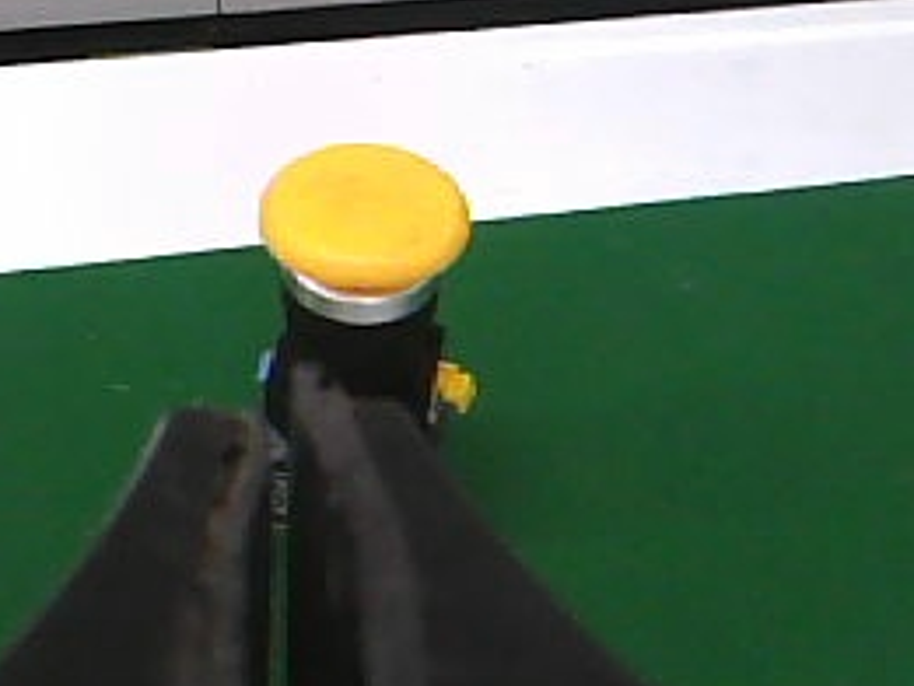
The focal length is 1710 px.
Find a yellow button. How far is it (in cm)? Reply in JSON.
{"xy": [365, 218], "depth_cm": 29.6}
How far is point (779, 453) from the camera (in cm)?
35.8
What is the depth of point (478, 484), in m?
0.353
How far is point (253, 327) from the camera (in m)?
0.388
